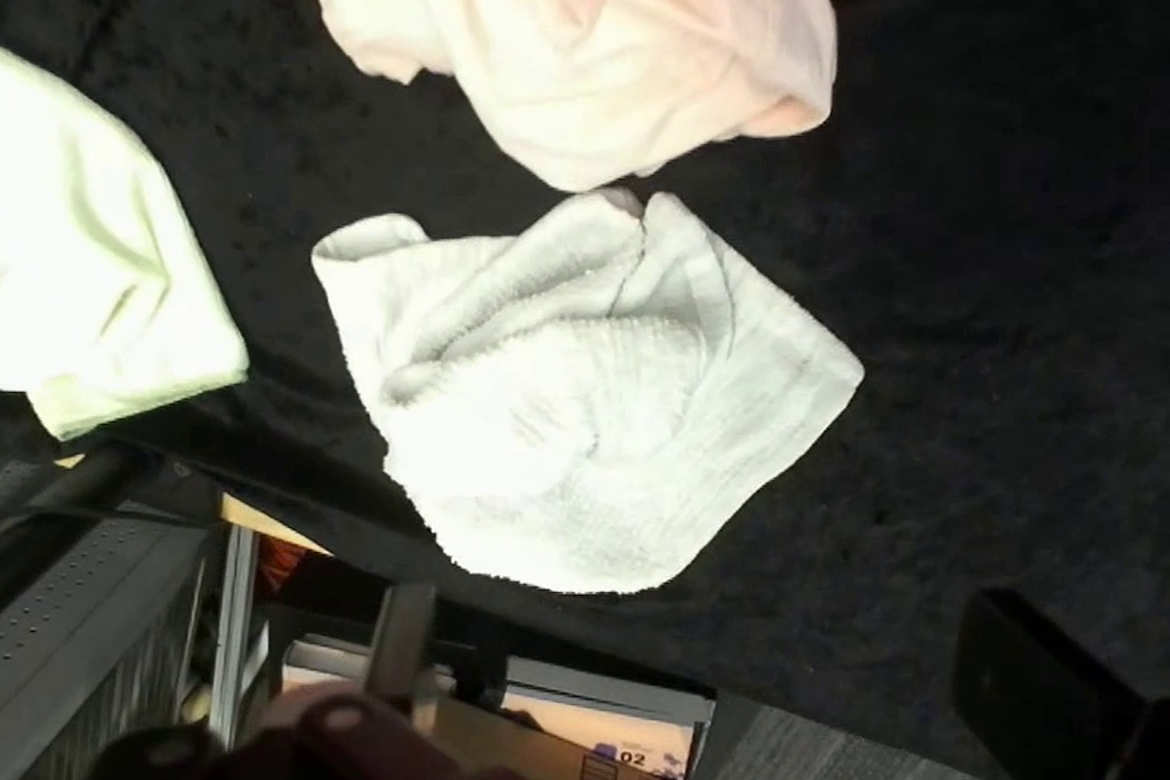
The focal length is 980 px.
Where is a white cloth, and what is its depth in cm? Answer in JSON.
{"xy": [596, 375], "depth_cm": 37.9}
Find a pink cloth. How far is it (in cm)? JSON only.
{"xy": [608, 82], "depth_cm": 33.0}
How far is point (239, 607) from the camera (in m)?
1.550
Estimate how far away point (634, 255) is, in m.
0.379
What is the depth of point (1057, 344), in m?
0.403
